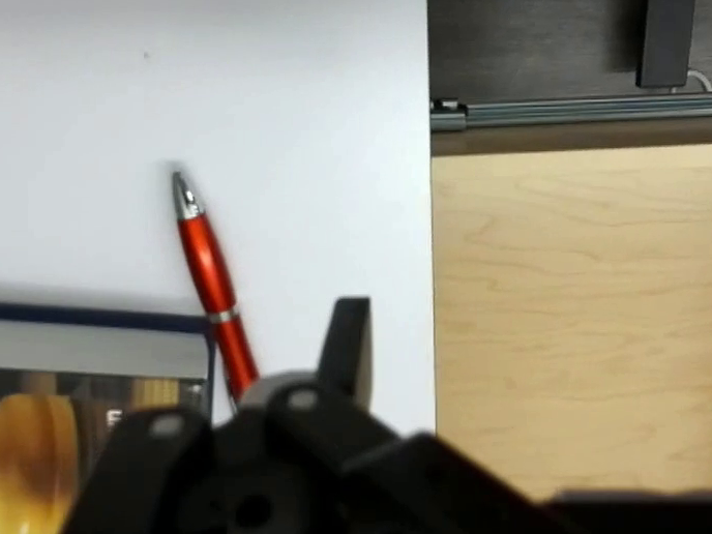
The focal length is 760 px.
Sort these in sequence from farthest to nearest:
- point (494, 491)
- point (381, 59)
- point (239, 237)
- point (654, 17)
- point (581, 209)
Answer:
1. point (654, 17)
2. point (581, 209)
3. point (239, 237)
4. point (381, 59)
5. point (494, 491)

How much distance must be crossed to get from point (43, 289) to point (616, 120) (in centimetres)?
27.2

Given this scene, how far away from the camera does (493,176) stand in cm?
33.5

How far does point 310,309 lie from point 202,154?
2.81 inches

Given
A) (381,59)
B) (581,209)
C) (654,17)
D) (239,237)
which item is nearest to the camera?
(381,59)

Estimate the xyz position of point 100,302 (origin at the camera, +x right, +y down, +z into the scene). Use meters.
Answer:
(-0.094, 0.013, 0.294)

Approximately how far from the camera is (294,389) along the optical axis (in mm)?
119

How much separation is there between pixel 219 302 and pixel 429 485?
0.202 meters

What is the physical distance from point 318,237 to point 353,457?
0.623ft

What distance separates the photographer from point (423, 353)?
306mm

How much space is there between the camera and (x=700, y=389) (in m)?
0.517

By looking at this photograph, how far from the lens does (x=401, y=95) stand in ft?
0.858

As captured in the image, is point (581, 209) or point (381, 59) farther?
point (581, 209)

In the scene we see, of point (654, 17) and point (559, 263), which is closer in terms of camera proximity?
point (559, 263)

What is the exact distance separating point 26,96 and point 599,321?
1.197ft

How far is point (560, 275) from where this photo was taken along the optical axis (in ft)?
1.551

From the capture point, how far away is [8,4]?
9.80 inches

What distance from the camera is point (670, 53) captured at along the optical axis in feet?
3.402

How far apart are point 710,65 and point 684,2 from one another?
0.418ft

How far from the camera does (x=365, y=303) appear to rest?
153 millimetres

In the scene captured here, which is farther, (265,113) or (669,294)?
(669,294)

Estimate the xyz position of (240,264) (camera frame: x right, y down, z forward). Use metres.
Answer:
(-0.042, -0.001, 0.288)

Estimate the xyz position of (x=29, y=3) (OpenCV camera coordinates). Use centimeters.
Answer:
(-10.2, -8.3, 24.9)
